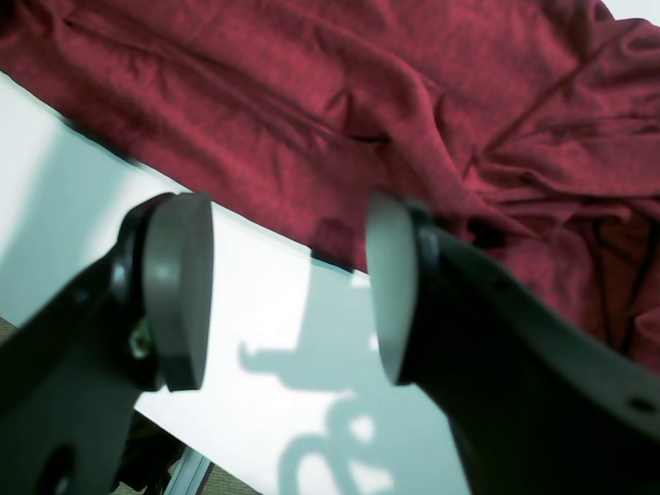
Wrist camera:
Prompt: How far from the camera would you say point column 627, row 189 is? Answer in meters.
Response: 0.234 meters

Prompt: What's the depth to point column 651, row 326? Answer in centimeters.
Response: 23.4 centimeters

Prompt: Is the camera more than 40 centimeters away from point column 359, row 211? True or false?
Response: false

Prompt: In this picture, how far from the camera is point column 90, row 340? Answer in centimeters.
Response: 7.0 centimeters

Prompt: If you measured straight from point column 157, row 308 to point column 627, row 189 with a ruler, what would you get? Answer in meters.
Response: 0.232 meters

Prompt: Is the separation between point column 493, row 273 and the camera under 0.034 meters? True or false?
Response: false

